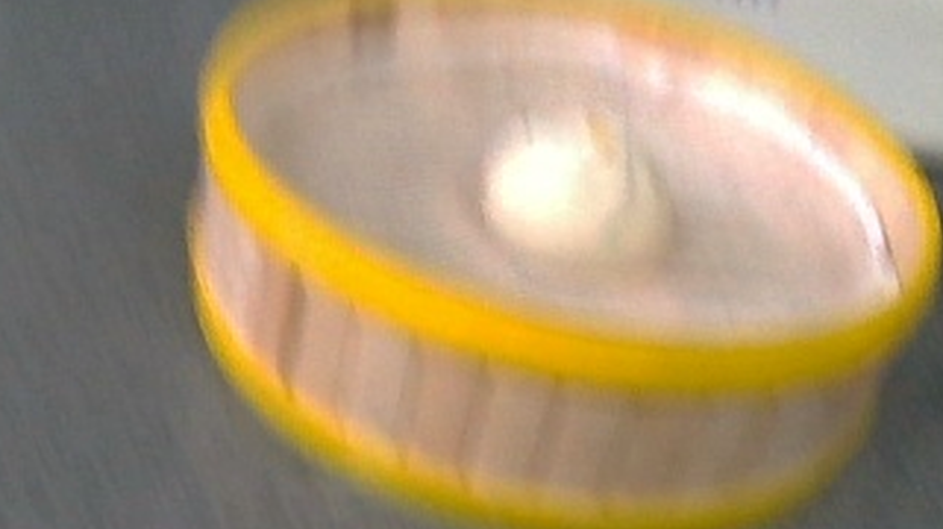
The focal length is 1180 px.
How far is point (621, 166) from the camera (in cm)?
33.4
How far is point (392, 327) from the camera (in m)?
0.27
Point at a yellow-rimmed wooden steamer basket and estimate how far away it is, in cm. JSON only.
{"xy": [553, 257], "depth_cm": 34.5}
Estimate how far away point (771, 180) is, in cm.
39.5
